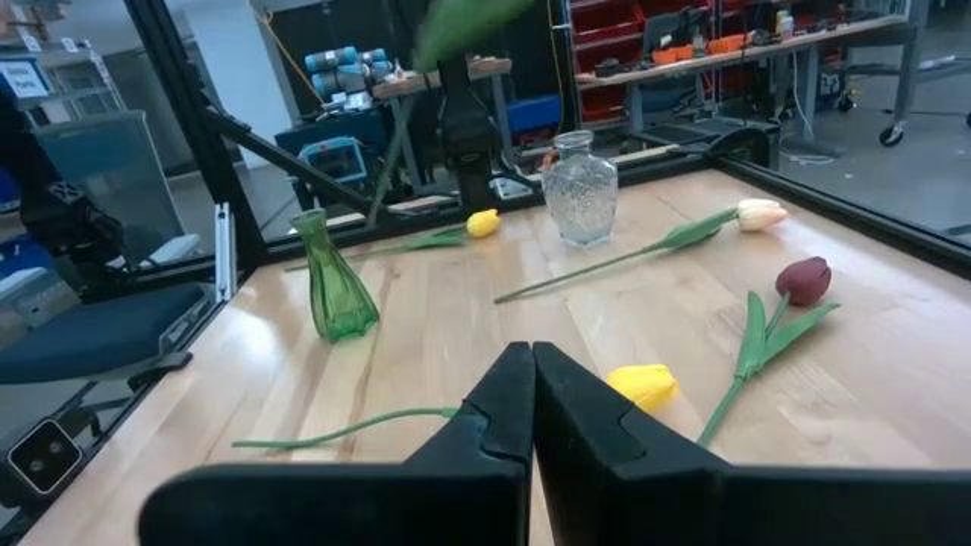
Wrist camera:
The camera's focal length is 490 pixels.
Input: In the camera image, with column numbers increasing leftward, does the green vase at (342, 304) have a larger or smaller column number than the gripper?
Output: Larger
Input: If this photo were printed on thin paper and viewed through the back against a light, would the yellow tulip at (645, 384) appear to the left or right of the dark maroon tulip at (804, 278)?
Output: Right
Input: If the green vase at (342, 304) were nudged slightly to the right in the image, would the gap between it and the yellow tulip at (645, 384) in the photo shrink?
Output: Yes
